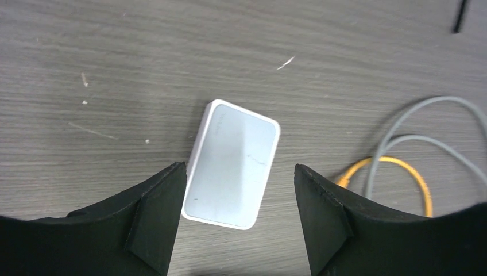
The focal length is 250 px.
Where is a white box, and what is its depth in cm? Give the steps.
Position in the image: (235, 143)
Endpoints: (213, 223), (245, 109)
Apparent size = √((245 - 213)² + (223 - 109)²) = 118 px
Physical size ≈ 10.2 cm
Distance = focal length × physical size / apparent size = 250 × 10.2 / 118 = 21.6 cm
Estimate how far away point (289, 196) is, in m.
0.264
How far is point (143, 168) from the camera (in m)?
0.210
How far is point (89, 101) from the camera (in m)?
0.195
